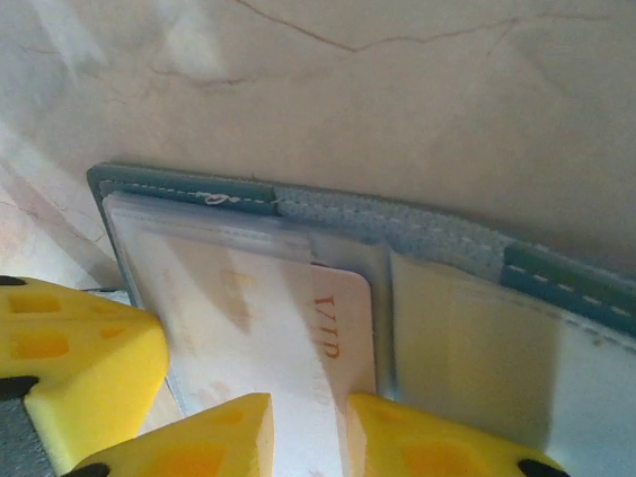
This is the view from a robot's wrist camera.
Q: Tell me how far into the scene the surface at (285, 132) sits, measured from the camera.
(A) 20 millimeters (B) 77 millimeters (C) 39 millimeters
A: B
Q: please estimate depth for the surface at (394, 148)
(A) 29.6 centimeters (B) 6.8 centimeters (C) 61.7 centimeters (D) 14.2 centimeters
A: B
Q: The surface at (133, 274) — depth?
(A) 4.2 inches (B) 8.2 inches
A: A
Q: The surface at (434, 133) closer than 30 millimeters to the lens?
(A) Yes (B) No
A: B
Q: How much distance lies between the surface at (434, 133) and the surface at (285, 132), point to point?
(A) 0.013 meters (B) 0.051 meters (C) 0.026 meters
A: C
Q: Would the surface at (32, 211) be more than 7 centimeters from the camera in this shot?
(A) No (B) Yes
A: B
